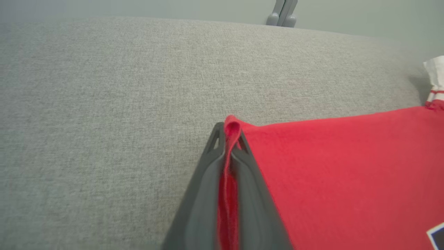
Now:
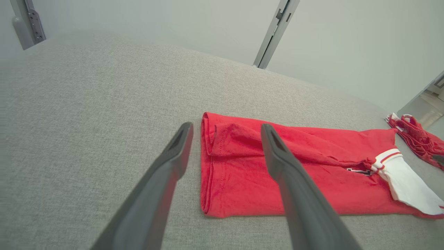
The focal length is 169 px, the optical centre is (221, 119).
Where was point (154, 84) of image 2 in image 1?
[87, 195]
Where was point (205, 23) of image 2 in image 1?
out of view
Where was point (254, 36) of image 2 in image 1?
out of view
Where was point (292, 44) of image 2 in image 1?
out of view
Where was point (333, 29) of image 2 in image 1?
out of view
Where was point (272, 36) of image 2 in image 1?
out of view
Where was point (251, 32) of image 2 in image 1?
out of view
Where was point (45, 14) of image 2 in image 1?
out of view
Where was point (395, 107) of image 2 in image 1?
out of view
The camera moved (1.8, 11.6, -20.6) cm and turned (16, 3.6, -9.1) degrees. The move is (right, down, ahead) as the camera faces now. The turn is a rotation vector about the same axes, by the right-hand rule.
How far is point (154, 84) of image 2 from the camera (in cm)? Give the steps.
Match in image 1: (87, 195)
Lens distortion: too large to triangulate
Depth by eye ≈ 28.4 cm
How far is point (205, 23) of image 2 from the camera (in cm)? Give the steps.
Match in image 1: out of view, so can't triangulate
Depth by eye ≈ 72.1 cm
